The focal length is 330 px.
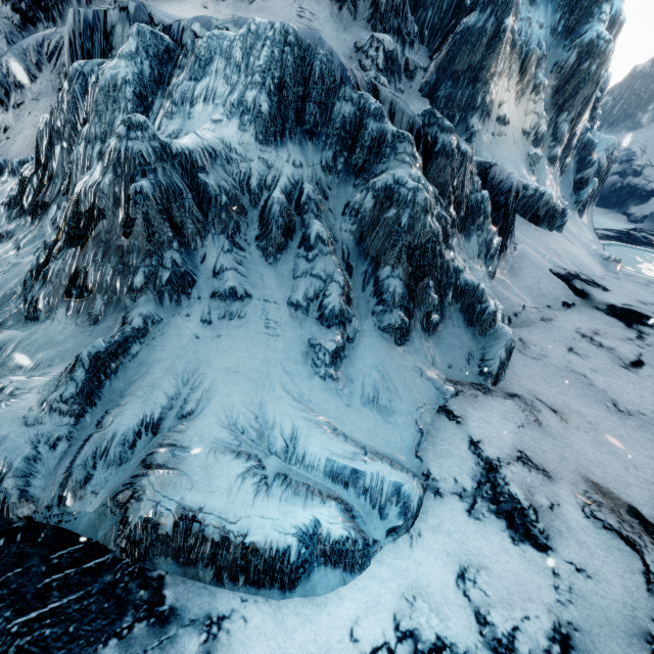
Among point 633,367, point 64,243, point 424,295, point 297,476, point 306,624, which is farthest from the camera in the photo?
point 633,367

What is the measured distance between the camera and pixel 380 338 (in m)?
5.74

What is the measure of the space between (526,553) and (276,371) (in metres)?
3.75

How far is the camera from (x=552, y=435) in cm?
557

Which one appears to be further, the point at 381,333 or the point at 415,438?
the point at 381,333

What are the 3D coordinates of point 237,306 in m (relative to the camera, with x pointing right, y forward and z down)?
(-1.39, 5.08, -0.33)

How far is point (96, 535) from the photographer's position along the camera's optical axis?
330 cm

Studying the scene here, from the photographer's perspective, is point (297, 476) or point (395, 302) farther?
point (395, 302)

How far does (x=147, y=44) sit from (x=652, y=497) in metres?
12.0

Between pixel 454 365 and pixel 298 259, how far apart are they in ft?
11.8

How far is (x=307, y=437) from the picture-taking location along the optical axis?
4.05 meters

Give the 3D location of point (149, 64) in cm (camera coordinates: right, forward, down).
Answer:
(-359, 661, -530)

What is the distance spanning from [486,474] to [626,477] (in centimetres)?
265

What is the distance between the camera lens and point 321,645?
2.99 meters

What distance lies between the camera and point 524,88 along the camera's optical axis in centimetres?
1614

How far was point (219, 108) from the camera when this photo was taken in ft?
20.4

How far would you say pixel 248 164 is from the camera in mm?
5938

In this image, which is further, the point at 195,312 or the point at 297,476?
the point at 195,312

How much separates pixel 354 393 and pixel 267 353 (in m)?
1.46

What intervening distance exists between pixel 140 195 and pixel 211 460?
358 cm

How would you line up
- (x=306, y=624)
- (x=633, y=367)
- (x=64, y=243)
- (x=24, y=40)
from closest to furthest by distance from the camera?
(x=306, y=624), (x=64, y=243), (x=633, y=367), (x=24, y=40)

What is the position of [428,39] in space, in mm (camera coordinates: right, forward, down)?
(5174, 16641, -14639)

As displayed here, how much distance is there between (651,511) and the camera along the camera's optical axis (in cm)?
472
